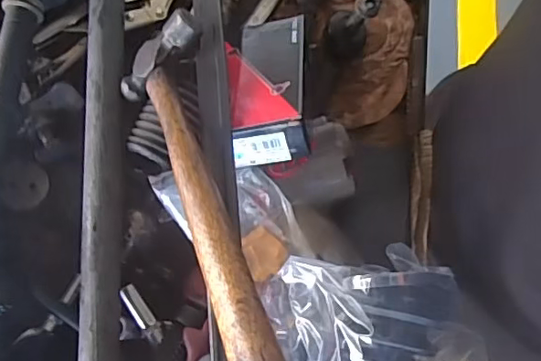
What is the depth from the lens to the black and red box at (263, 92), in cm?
47.9
